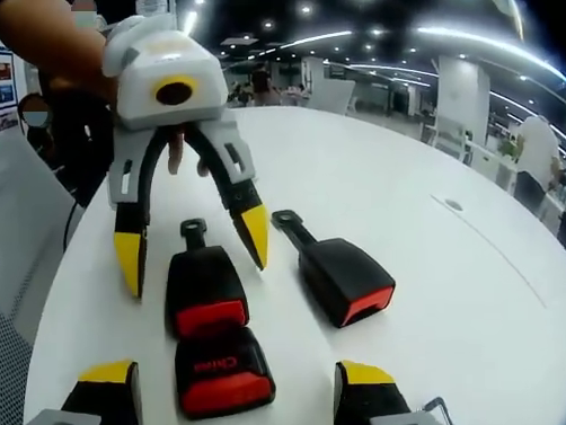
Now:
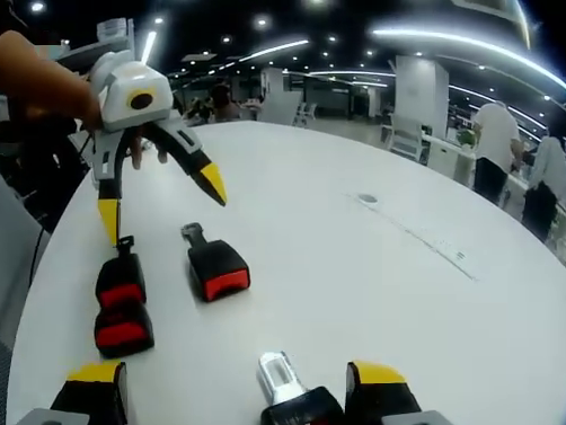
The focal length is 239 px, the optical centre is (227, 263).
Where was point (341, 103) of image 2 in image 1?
[380, 98]
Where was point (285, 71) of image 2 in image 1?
[326, 61]
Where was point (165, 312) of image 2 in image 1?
[278, 340]
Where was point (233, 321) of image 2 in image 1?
[374, 356]
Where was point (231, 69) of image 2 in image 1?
[272, 55]
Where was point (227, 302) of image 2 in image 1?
[361, 328]
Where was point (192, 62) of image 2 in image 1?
[232, 46]
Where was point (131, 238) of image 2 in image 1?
[198, 221]
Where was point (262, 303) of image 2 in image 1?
[399, 330]
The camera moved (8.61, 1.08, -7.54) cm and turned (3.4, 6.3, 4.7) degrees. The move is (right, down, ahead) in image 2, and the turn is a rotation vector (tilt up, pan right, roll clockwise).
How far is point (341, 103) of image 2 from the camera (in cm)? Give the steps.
Match in image 1: (380, 98)
Lens distortion: too large to triangulate
Depth by eye ≈ 436.4 cm
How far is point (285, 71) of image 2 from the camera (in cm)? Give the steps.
Match in image 1: (326, 61)
Lens distortion: too large to triangulate
Depth by eye ≈ 449.1 cm
